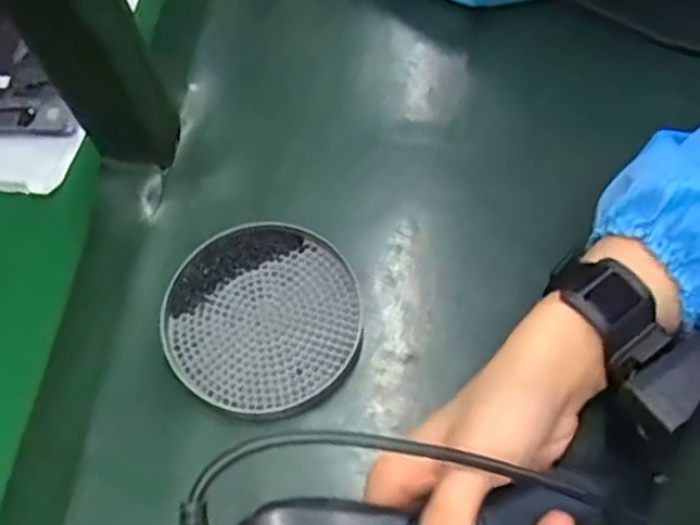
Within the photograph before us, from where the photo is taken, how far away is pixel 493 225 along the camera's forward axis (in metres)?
0.456

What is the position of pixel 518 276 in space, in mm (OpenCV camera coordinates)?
(103, 8, 439)

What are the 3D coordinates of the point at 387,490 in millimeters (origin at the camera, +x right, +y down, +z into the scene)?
(17, 101, 316)

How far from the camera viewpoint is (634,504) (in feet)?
1.180

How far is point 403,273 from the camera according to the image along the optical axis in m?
0.429

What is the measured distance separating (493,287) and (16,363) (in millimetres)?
324

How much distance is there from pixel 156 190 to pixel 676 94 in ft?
1.171

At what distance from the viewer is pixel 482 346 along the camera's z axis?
1.350 feet

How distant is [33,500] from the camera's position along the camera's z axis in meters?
0.377

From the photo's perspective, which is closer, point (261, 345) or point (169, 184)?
point (261, 345)

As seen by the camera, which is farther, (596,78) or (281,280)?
(596,78)

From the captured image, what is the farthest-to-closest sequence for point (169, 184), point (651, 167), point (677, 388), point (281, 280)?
point (169, 184)
point (281, 280)
point (651, 167)
point (677, 388)

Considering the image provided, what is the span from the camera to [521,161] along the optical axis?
1.586 ft

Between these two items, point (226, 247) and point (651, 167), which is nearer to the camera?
point (651, 167)

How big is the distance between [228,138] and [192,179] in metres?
0.039

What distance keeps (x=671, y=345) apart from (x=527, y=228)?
0.410ft

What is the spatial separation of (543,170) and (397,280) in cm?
13.5

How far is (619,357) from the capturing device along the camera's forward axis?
0.356 m

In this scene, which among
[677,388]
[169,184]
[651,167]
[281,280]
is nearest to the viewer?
[677,388]

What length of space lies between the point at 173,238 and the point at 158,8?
6.92 inches

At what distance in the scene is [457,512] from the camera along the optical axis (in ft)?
0.924

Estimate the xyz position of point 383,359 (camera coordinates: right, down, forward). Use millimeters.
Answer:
(19, 56, 411)

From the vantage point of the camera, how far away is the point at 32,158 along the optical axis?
0.481 m
